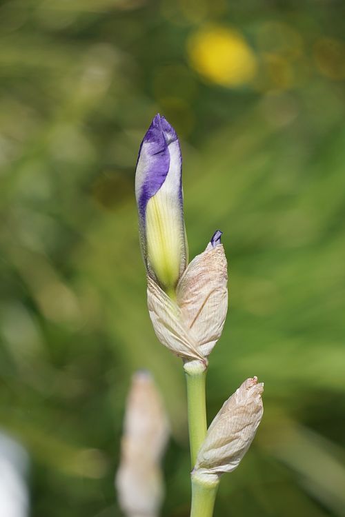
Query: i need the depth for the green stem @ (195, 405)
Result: ~0.372 m
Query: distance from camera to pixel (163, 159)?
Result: ~0.382 m
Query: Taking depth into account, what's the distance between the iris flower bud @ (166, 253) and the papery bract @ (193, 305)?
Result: ~0.022 m
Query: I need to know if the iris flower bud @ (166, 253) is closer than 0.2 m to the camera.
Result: Nope
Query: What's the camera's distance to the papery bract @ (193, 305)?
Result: ~0.389 m
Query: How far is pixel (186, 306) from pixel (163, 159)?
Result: ~0.054 m
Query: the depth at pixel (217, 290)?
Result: ~0.388 m
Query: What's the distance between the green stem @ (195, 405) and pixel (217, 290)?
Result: ~0.043 m
